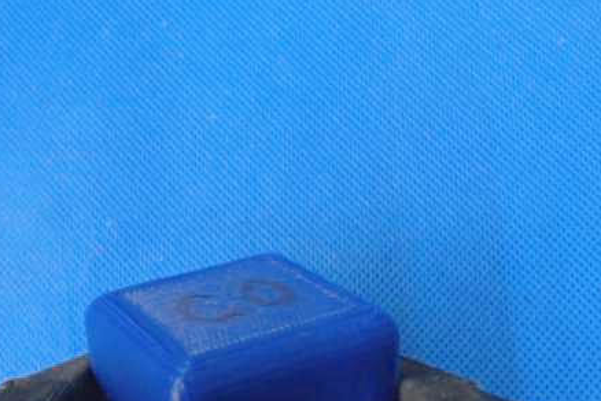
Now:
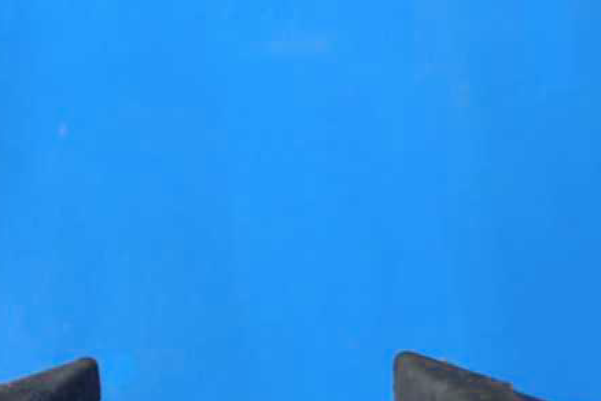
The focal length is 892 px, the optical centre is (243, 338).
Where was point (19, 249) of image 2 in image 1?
[43, 93]
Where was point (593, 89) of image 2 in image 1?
out of view
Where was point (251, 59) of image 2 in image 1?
out of view
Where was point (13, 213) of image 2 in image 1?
[36, 35]
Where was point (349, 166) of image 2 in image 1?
out of view
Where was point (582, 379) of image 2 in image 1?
out of view
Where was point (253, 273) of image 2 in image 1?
[423, 150]
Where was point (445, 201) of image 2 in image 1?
out of view
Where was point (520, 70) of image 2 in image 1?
out of view
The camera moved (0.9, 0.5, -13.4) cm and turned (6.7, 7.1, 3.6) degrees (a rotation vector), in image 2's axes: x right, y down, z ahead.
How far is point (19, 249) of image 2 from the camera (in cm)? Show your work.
Match in image 1: (43, 93)
Lens distortion: small
Corrected for the turn = (43, 93) rotated by (-6.7, -7.1, -3.6) degrees = (-83, 212)
Parallax in x = -83 - 19 = -102 px
Pixels from centre = -83 - 243 = -326 px
Depth = (focal length · move right - pixels from centre · move ahead) / parallax = (892 · 0.9 - (-326) · (-13.4)) / (-102) = (802.8 - 4368.4) / (-102) = -3565.6 / (-102) = 35.0 cm
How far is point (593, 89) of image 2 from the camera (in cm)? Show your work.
Match in image 1: out of view, so can't triangulate
Depth ≈ 35.3 cm
